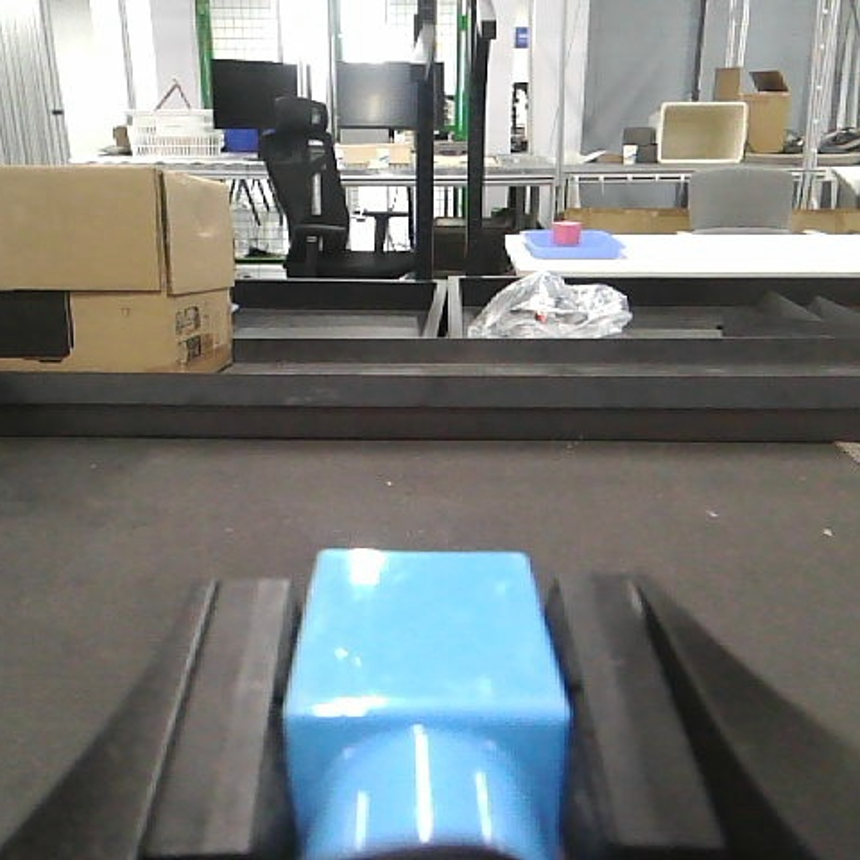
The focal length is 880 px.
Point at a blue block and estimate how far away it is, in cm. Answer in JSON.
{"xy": [423, 635], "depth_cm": 9.4}
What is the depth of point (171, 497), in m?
0.827
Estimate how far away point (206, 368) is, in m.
1.057
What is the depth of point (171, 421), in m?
0.958
